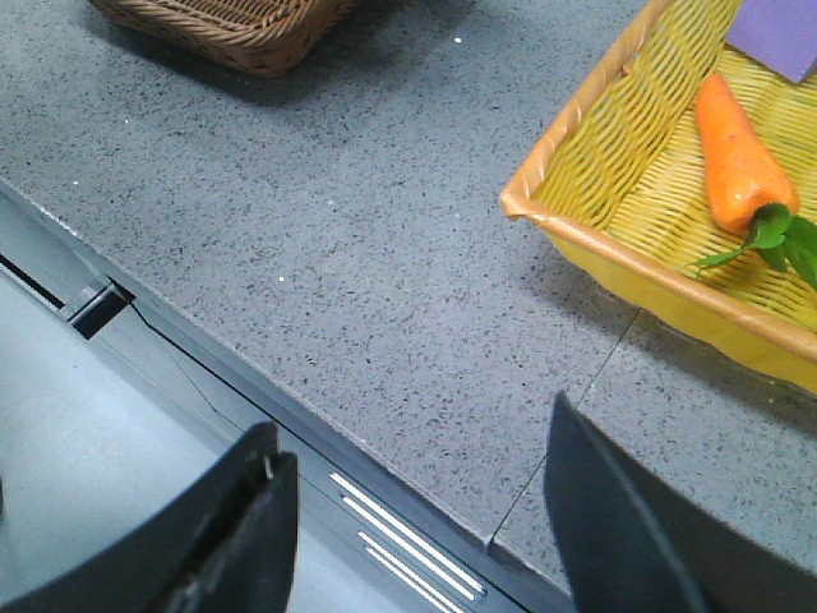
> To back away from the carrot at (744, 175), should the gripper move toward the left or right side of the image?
Left
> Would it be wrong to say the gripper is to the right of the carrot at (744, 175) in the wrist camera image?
Yes
